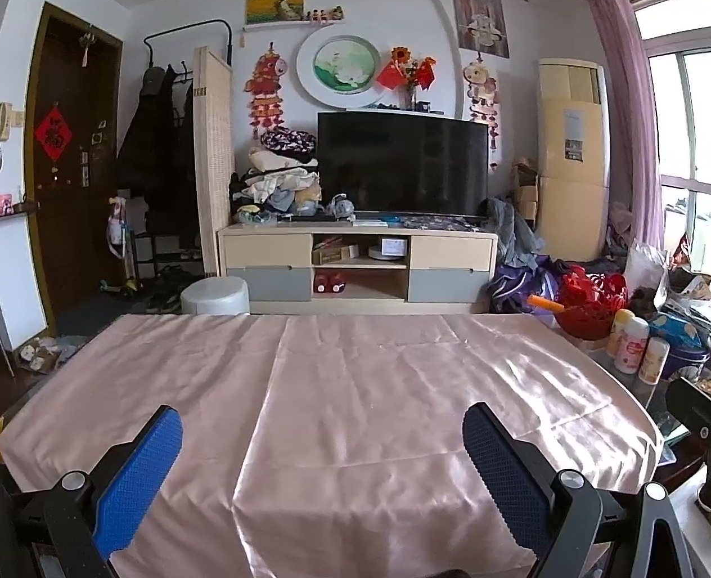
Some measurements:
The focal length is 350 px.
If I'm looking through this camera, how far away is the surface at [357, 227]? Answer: 5.8 feet
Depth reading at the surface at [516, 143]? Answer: 6.9 feet
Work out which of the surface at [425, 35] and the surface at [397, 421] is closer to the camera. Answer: the surface at [397, 421]
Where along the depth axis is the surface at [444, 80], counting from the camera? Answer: 6.5 feet
